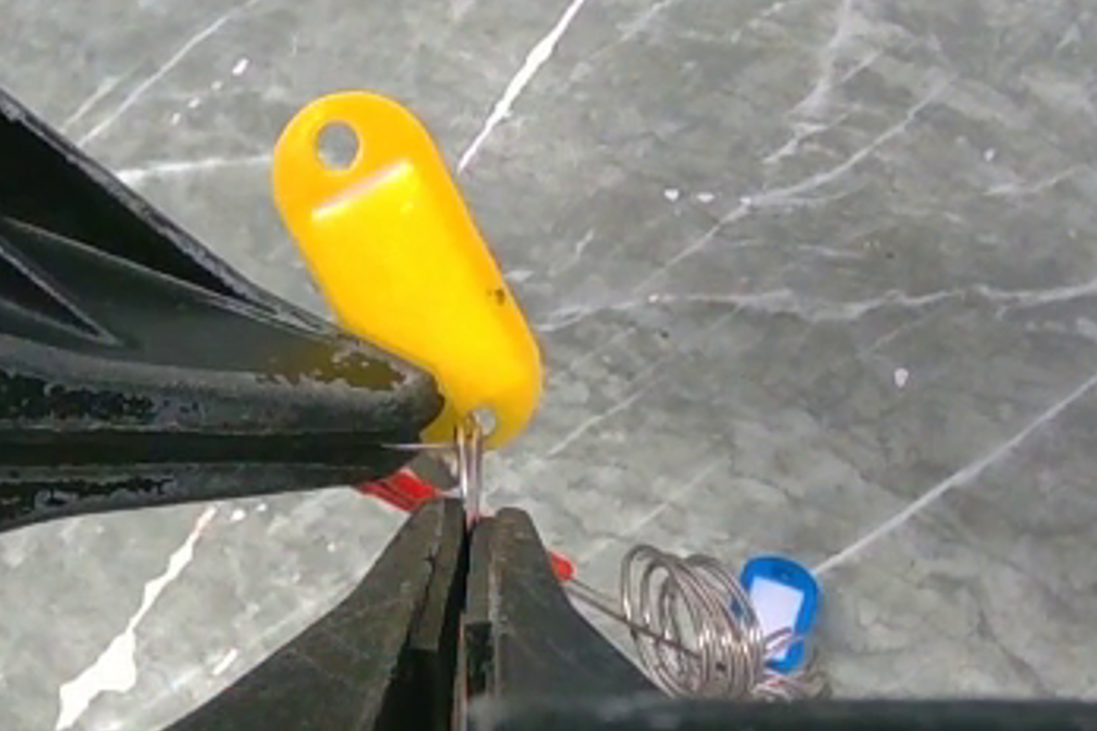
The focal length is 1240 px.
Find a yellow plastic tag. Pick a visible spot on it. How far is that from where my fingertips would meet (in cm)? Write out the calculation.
Where the fingertips would meet: pixel (499, 516), depth ≈ 14.9 cm
Yellow plastic tag: pixel (370, 209), depth ≈ 15.1 cm
Ahead = object depth − fingertip depth = 15.1 − 14.9 = 0.2 cm
Right of the fingertips ≈ -1.6 cm
Down from the fingertips ≈ -3.7 cm
Distance = √(ahead² + right² + down²) = √(0.2² + (-1.6)² + (-3.7)²) = 4.0 cm
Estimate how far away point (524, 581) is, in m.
0.113
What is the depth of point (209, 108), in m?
0.458
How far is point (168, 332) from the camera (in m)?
0.148
